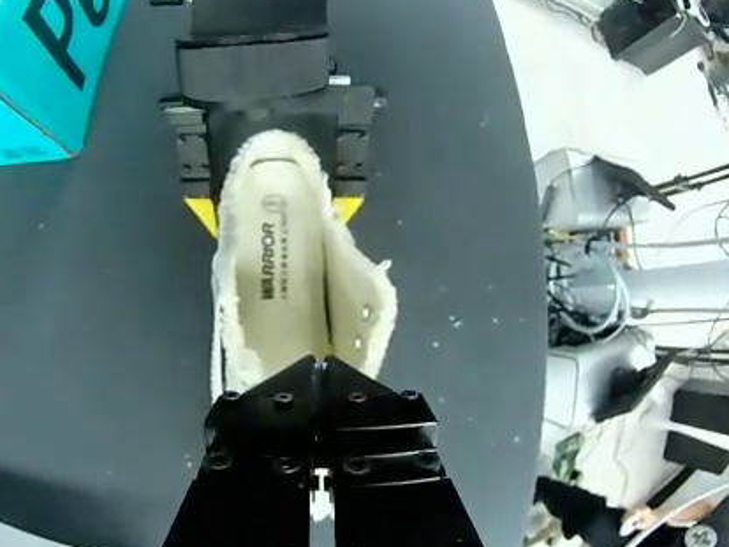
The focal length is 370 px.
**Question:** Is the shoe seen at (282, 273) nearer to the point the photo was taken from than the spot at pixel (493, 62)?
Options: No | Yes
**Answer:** Yes

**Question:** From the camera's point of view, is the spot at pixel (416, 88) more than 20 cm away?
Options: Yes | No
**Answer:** Yes

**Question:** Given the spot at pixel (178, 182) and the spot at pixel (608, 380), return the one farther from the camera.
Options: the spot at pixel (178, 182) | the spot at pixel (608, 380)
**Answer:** the spot at pixel (608, 380)

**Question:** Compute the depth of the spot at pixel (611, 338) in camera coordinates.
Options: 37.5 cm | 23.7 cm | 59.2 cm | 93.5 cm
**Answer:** 93.5 cm

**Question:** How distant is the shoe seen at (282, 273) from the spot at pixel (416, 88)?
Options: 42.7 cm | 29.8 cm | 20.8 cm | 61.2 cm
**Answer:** 20.8 cm

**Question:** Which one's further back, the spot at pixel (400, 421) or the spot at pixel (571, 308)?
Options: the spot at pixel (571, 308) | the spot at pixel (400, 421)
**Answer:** the spot at pixel (571, 308)

